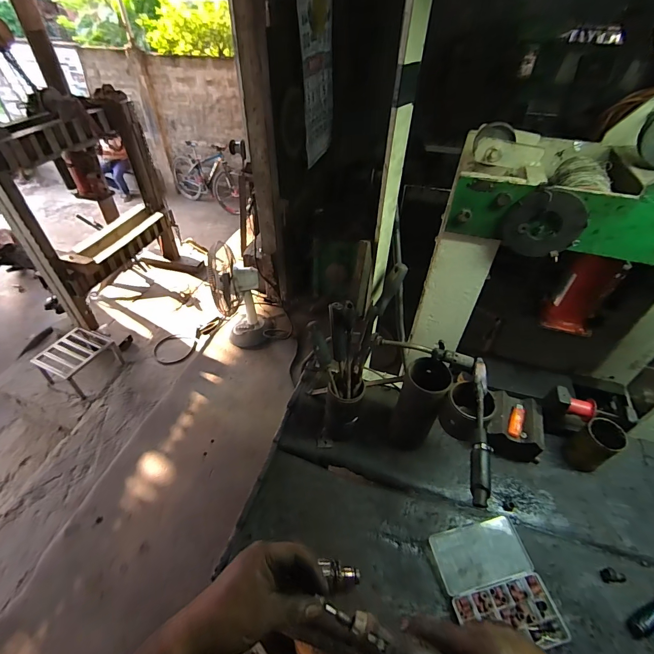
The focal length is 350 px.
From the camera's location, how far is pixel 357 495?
2.524ft

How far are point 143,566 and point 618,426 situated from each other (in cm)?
163.2

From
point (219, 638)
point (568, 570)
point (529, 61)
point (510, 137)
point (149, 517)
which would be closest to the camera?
point (219, 638)

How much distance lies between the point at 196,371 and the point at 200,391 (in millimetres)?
157

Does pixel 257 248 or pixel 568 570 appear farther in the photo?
pixel 257 248

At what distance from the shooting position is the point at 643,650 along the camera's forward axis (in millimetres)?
586

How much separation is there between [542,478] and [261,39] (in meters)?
1.889

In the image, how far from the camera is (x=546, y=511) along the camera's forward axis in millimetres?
747

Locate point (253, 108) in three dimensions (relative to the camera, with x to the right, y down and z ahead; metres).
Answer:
(-0.367, -1.095, 1.776)

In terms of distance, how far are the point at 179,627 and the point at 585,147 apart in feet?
3.915

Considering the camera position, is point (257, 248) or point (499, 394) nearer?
point (499, 394)

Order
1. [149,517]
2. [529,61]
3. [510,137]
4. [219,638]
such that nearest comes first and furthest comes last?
[219,638], [510,137], [149,517], [529,61]

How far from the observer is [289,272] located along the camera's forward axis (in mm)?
2373

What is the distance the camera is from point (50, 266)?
7.004ft

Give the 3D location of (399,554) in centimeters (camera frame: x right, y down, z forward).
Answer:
(14.1, 44.5, 69.3)

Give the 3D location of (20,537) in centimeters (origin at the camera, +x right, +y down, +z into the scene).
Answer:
(-142.4, 97.5, 164.3)

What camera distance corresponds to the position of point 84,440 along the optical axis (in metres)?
2.005

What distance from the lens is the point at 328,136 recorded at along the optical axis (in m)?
2.508

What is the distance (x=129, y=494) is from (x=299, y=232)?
1700 mm

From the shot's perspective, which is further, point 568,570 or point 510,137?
point 510,137

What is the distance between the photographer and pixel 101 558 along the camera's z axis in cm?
135.6

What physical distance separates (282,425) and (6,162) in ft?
6.740

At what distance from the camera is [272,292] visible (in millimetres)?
2620
